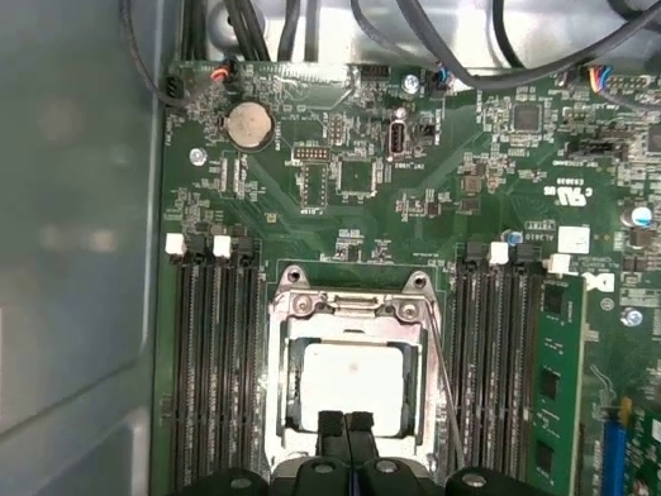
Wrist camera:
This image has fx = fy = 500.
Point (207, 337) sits 22 centimetres from the camera.
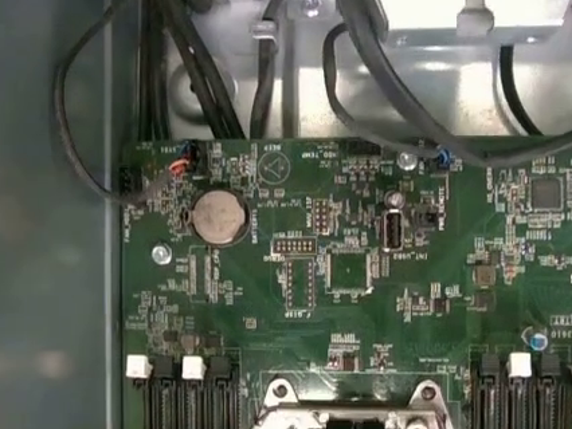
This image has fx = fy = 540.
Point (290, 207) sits 20 centimetres from the camera.
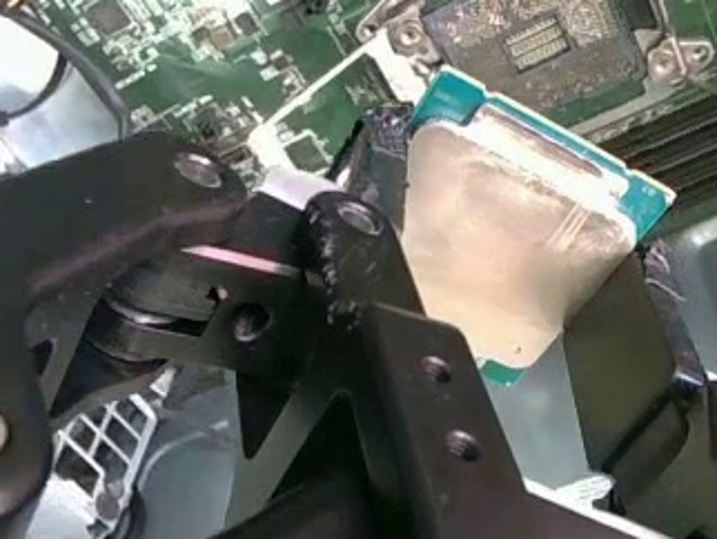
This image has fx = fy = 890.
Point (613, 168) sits 14 centimetres from the camera.
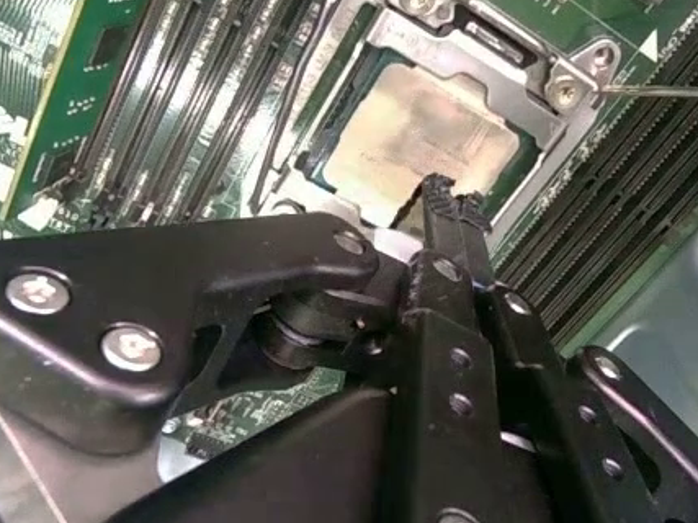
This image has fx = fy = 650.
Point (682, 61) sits 17 centimetres from the camera.
